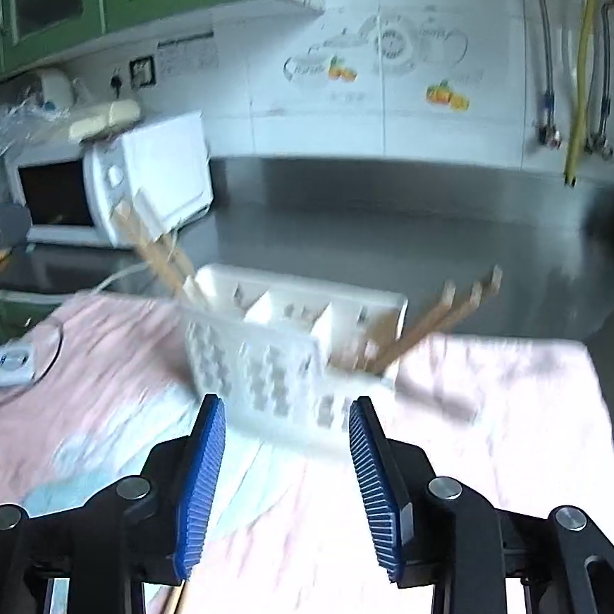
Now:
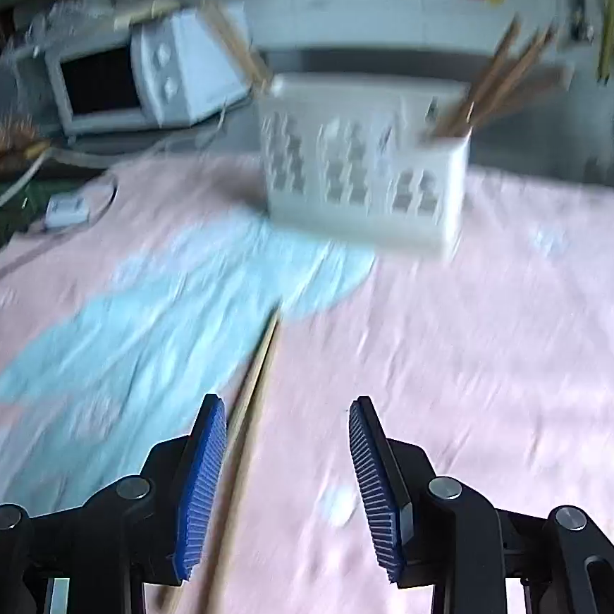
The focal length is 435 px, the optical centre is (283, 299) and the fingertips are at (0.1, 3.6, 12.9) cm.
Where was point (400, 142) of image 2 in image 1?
[320, 371]
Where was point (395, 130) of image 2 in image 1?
[315, 361]
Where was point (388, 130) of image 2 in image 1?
[308, 360]
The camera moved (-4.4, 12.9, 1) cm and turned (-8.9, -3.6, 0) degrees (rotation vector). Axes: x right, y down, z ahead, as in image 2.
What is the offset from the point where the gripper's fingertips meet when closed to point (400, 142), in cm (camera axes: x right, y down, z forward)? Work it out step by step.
In image 1: (320, 371)
Lens distortion: too large to triangulate
Estimated depth ≈ 32.1 cm
Right of the camera ≈ 9.3 cm
Down from the camera ≈ -12.5 cm
From the fingertips = (right, down, depth) - fingertips = (9.3, -12.5, 32.1) - (0.1, 3.6, 12.9) = (9.2, -16.1, 19.2) cm
If I closed now, would that point be between the fingertips? no
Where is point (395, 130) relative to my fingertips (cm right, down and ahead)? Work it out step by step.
In image 1: (315, 361)
Lens distortion: too large to triangulate
Estimated depth ≈ 31.7 cm
Right of the camera ≈ 8.9 cm
Down from the camera ≈ -13.3 cm
From the fingertips = (right, down, depth) - fingertips = (8.9, -13.3, 31.7) - (0.1, 3.6, 12.9) = (8.8, -16.9, 18.8) cm
If I closed now, would that point be between the fingertips? no
